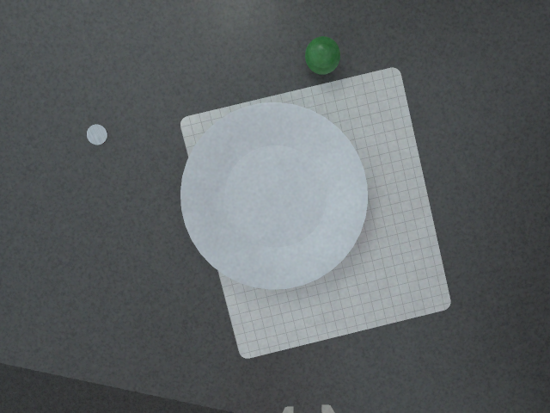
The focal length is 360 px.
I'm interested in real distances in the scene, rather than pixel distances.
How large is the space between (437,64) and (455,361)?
365 mm

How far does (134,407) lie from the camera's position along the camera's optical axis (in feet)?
3.693

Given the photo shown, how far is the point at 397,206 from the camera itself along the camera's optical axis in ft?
1.391

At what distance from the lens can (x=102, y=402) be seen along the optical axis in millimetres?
1131

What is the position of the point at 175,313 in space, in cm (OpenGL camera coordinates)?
(-11.9, -13.0, -45.2)

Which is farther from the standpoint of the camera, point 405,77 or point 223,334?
point 223,334

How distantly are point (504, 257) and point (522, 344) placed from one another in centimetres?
11.3

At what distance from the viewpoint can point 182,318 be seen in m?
0.452

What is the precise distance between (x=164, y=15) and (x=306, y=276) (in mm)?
345

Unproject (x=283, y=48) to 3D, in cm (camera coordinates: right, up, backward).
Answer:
(1.1, 18.6, -42.5)

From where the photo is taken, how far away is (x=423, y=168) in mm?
422

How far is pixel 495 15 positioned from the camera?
40.6 centimetres

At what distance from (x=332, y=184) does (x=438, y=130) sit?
14.5 centimetres

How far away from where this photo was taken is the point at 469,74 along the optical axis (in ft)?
1.352

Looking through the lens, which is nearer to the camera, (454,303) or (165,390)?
(454,303)

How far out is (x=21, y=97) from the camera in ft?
1.472

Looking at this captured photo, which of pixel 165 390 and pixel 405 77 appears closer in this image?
pixel 405 77

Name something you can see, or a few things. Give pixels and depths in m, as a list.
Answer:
- coin [97, 134]: 0.443 m
- ball [322, 55]: 0.385 m
- plate [274, 195]: 0.429 m
